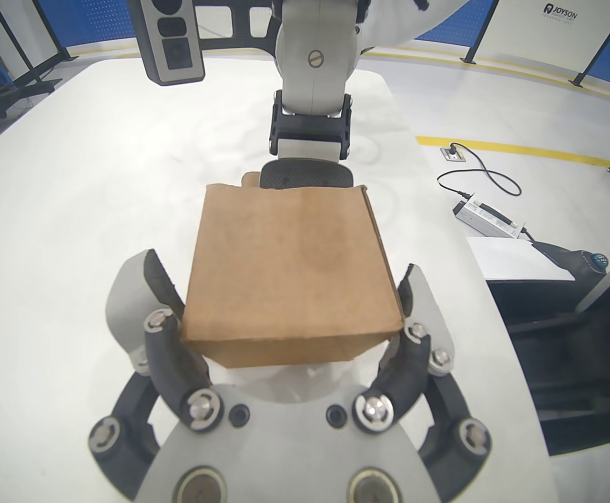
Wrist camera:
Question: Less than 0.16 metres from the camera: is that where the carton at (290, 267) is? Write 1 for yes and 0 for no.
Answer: 1

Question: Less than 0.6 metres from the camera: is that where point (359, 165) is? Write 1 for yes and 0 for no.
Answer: 1

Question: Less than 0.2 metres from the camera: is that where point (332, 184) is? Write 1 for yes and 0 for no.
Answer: 1

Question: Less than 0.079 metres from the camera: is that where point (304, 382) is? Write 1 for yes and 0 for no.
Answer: 0

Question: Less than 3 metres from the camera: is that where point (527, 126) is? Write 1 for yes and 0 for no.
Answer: 1

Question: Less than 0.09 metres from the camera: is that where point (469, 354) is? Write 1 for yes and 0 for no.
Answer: 0

